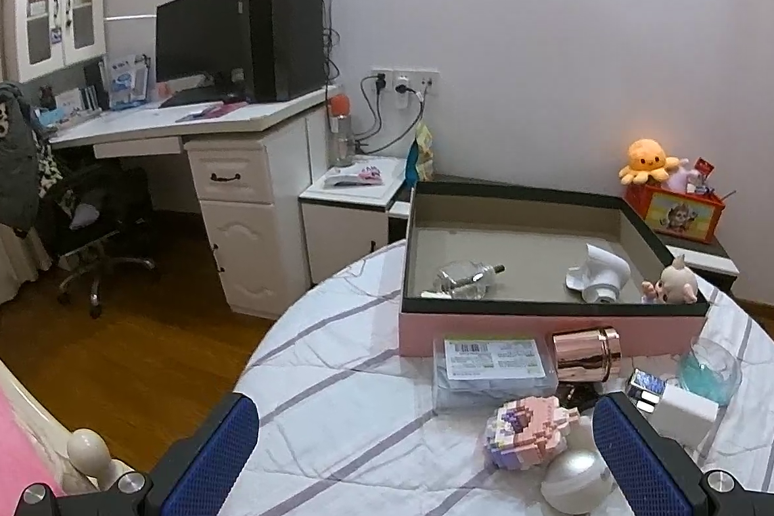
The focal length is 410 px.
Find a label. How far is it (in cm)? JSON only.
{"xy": [470, 357], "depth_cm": 29.0}
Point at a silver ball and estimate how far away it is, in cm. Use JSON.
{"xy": [579, 482], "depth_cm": 20.0}
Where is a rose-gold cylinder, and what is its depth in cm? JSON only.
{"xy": [587, 357], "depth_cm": 28.0}
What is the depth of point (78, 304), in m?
1.376
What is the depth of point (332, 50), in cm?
131.5
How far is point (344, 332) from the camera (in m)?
0.348
